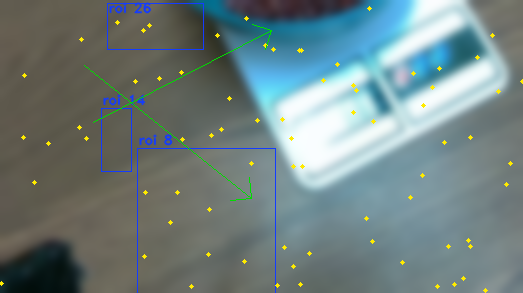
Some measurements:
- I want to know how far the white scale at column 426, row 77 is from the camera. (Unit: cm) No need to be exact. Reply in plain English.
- It's roughly 29 cm from the lens.
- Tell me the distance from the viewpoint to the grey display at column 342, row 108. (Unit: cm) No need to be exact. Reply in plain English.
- 30 cm, roughly.
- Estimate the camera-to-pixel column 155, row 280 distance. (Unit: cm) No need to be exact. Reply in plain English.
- Estimated at 31 cm.
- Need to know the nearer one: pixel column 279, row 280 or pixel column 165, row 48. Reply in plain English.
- That's pixel column 279, row 280.
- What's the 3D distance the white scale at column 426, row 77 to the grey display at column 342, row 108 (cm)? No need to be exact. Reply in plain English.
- Roughly 6 cm.
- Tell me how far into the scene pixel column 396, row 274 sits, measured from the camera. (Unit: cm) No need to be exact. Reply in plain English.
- Approximately 29 cm.
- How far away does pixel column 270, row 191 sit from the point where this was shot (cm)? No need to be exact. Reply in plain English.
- The depth is 31 cm.
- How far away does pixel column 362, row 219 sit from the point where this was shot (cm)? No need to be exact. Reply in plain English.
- About 30 cm from the camera.
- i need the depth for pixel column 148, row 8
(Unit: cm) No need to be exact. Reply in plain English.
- 36 cm from the camera.
